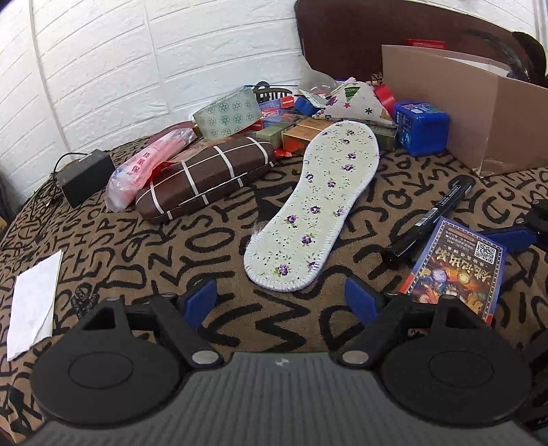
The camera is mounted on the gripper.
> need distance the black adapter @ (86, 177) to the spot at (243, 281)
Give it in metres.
0.29 m
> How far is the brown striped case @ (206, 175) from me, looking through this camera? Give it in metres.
0.20 m
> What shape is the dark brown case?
It is a long oval with rounded ends.
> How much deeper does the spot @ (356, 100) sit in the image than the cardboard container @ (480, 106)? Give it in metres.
0.10 m
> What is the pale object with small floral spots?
A shoe insole
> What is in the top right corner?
A cardboard box
